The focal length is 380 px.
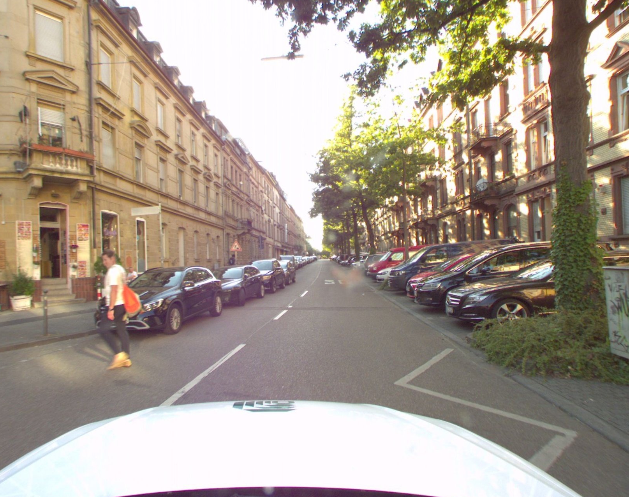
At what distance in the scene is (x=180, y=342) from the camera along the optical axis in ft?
23.3

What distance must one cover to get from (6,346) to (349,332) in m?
7.01

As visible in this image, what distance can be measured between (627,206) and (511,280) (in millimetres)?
10748

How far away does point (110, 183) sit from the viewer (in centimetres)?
1562

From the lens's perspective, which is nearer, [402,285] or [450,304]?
[450,304]

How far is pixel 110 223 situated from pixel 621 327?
1746 cm

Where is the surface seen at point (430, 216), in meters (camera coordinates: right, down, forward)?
(11.44, -3.22, 41.09)

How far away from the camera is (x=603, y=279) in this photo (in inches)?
198

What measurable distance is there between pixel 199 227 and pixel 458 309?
2247 centimetres

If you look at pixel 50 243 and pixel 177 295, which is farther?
pixel 50 243

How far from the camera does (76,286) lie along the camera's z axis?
1329 centimetres

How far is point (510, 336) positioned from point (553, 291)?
1085 millimetres

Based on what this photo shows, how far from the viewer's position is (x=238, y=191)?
40153mm

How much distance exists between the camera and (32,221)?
12349 mm

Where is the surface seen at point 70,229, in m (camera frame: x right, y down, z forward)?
(-9.43, -0.73, 13.33)

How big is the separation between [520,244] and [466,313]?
11.3 ft

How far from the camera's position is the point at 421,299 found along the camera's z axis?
10.9 metres

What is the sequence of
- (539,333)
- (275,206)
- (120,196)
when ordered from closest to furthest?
(539,333) < (120,196) < (275,206)

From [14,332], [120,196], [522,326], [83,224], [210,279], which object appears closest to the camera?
[522,326]

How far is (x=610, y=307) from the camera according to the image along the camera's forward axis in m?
4.91

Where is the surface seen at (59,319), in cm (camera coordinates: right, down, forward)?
(-727, 200, 972)

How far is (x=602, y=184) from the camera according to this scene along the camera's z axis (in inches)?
658

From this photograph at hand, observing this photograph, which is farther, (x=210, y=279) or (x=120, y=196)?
(x=120, y=196)
